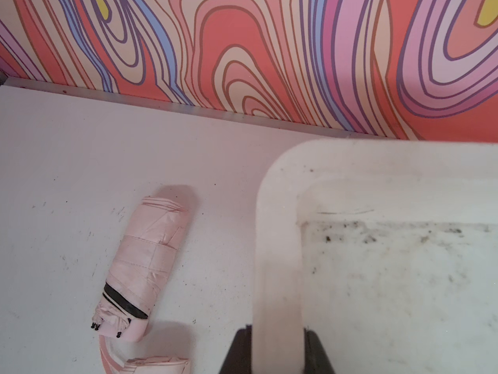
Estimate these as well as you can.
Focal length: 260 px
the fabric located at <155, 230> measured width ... 2.6 inches
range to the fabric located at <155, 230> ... 12.5 inches
